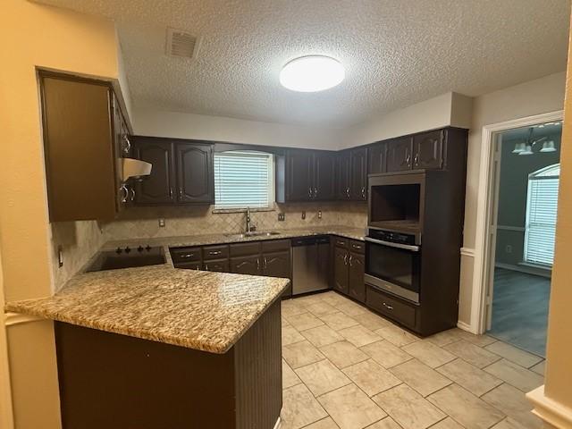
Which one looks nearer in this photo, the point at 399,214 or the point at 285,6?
the point at 285,6

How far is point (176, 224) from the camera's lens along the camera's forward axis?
371 centimetres

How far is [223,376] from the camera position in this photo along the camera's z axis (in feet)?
3.72

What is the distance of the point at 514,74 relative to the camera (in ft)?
7.72

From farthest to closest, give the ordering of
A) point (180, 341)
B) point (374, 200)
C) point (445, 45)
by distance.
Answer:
point (374, 200)
point (445, 45)
point (180, 341)

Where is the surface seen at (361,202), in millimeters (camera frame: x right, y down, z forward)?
(1197, -191, 4227)

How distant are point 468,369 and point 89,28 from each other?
3.72 metres

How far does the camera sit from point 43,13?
1.43 metres

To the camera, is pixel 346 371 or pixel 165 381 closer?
pixel 165 381

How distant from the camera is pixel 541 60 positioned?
2096 mm

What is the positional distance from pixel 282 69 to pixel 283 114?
1.42m

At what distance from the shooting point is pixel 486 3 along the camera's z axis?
4.87ft

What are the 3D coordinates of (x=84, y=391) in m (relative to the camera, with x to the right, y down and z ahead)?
(-1.02, 0.89, 1.35)

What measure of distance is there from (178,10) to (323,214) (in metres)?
3.71

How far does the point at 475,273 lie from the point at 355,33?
2.71m

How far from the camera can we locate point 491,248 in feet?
9.50

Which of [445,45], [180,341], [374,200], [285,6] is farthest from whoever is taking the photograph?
[374,200]

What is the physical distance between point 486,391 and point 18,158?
11.3 ft

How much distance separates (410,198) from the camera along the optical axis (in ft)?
11.4

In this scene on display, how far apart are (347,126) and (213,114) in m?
2.11

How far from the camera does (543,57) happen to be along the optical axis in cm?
206

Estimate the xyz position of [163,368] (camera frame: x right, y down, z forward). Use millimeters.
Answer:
(-547, 686, 1187)

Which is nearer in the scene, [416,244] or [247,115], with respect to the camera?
[416,244]
